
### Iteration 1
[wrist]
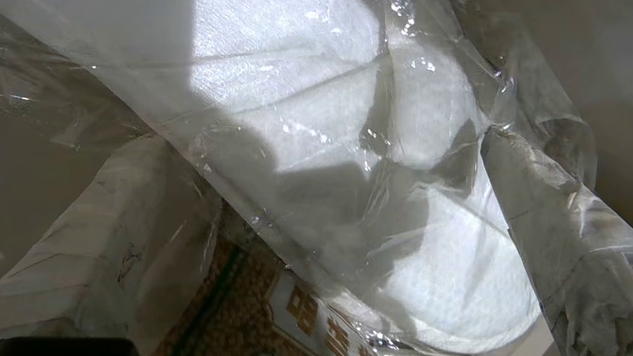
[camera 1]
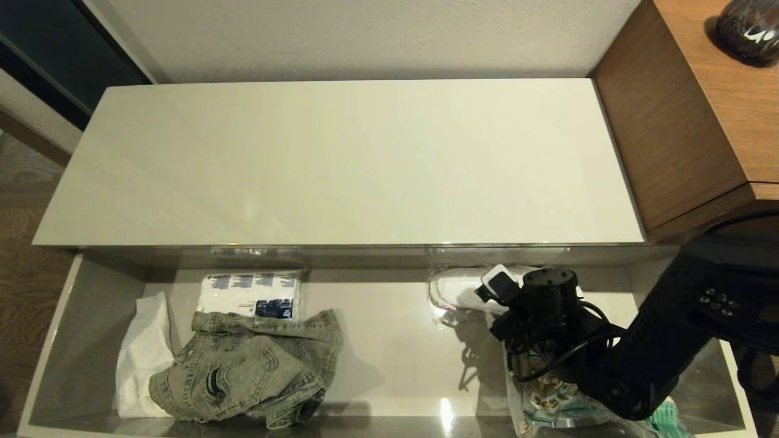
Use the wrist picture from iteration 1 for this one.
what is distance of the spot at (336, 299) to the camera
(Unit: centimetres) 16.0

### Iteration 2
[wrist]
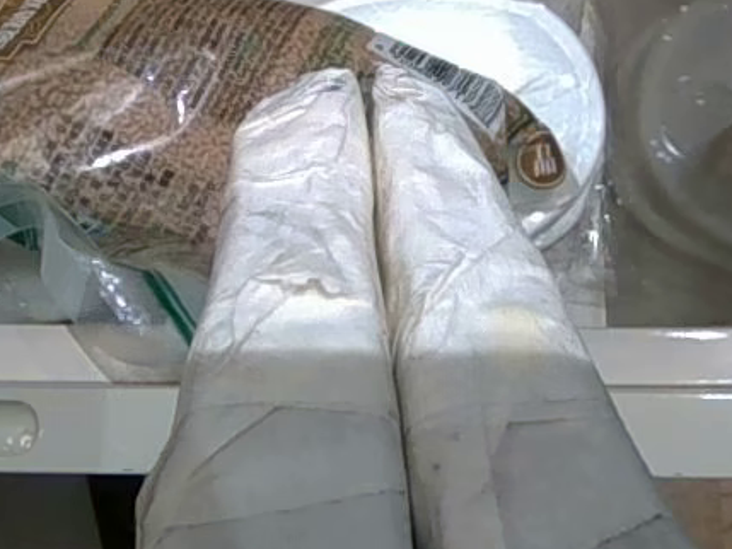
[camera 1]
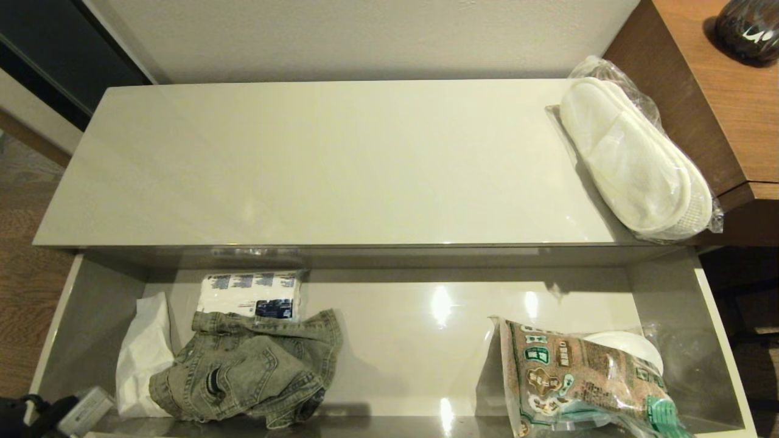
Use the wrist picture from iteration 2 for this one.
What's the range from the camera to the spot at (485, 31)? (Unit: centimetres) 42.3
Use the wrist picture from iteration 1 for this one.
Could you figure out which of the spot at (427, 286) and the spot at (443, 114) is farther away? spot at (427, 286)
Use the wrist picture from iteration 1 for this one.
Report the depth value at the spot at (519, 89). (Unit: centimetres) 16.3
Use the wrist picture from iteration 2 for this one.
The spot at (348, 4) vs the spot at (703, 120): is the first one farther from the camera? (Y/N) Y
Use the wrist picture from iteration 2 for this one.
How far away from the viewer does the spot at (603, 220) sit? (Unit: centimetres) 44.5
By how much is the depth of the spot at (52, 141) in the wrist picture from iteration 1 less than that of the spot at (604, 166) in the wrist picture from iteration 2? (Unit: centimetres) 32.0
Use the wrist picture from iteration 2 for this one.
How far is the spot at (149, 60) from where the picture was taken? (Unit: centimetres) 34.4
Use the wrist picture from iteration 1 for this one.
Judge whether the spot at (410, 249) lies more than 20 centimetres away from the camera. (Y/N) N
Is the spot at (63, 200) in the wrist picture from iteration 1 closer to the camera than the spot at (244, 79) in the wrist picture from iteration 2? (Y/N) Y
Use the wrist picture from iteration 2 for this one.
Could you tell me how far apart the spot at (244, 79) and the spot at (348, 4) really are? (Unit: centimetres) 10.2
